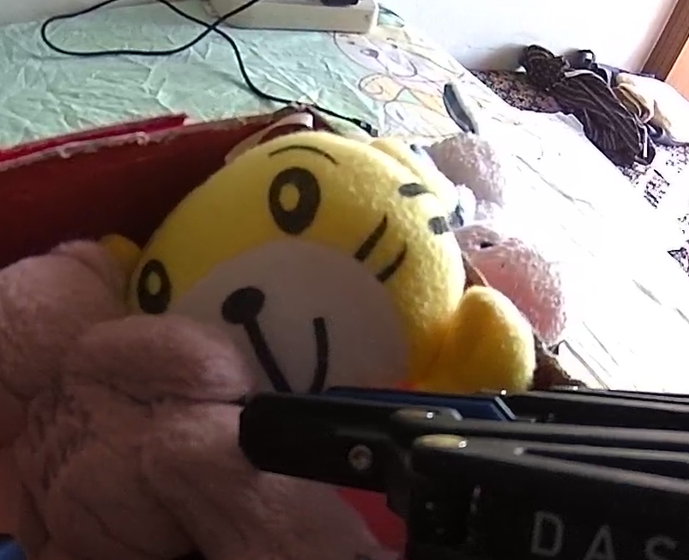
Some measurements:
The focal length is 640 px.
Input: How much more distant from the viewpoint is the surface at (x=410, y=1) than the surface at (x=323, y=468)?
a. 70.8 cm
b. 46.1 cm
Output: a
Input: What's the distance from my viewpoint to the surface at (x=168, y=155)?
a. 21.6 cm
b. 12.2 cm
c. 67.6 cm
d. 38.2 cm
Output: a
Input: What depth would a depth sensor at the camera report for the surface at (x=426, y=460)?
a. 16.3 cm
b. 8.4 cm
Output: b
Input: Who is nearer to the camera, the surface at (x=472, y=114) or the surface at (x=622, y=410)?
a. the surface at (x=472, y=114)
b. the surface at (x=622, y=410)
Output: b
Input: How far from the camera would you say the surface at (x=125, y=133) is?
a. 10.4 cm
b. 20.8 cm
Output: b
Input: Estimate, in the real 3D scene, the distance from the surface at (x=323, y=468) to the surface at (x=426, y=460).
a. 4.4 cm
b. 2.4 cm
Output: a
